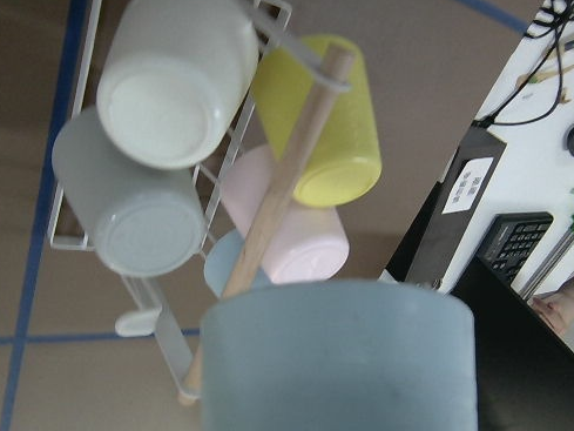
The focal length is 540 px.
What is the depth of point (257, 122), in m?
0.452
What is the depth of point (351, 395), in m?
0.093
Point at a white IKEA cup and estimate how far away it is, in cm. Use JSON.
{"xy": [180, 68], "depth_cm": 22.9}
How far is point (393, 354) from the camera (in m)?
0.096
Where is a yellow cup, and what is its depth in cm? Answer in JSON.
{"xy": [344, 168], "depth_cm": 30.5}
